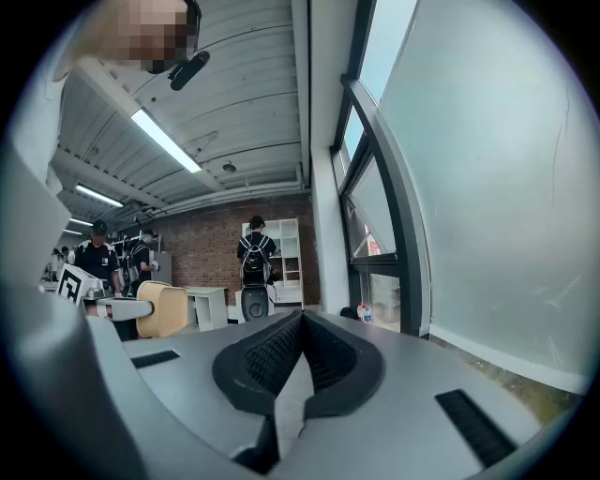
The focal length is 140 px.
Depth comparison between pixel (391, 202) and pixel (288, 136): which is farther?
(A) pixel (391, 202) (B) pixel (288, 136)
(B) pixel (288, 136)
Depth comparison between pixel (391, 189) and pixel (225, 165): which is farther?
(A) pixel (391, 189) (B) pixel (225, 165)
(B) pixel (225, 165)
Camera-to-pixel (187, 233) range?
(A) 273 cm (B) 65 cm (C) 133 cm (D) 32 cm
(A) 273 cm
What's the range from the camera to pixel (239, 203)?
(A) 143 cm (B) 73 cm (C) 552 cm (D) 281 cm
(D) 281 cm
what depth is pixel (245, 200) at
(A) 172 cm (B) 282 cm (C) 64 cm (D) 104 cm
(B) 282 cm
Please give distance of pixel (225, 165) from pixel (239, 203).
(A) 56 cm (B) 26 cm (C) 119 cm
(C) 119 cm
